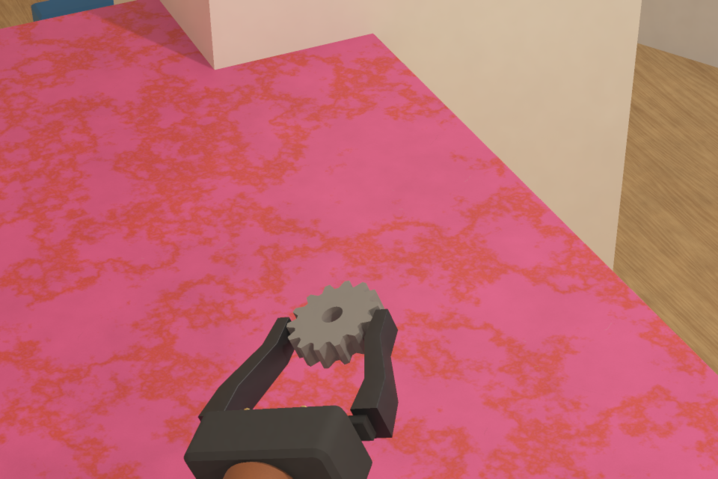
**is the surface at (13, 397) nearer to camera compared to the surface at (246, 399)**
No

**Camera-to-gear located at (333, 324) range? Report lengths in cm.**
~82.7 centimeters

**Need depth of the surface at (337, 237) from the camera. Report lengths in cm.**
~115.2 centimeters

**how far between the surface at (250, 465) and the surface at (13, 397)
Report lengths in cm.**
~32.1 centimeters

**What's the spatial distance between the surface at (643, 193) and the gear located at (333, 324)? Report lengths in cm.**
~186.7 centimeters

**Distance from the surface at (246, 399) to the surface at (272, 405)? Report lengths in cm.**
~17.9 centimeters

